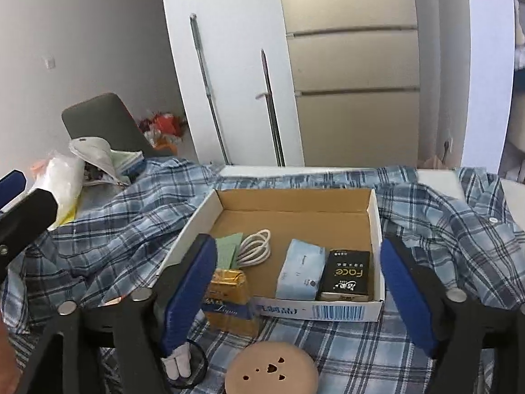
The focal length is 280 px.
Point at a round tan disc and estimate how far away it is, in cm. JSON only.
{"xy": [271, 380], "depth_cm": 18.0}
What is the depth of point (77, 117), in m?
0.91
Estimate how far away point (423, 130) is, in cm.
162.2
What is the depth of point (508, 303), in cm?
18.0
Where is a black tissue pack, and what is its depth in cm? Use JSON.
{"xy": [346, 274], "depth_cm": 27.2}
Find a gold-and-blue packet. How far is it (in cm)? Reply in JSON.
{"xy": [231, 298], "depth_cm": 21.3}
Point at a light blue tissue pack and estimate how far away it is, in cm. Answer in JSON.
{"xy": [300, 268], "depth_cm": 27.5}
